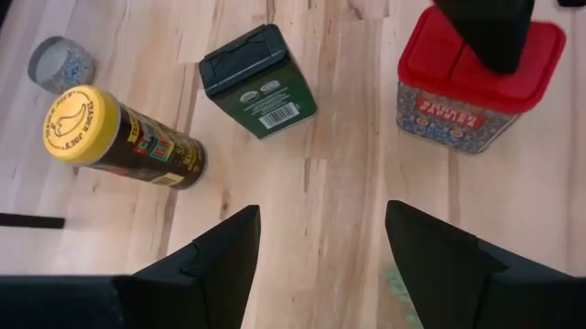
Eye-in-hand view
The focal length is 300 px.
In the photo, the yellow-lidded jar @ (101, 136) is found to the left of the gripper.
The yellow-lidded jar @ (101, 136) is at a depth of 17 cm.
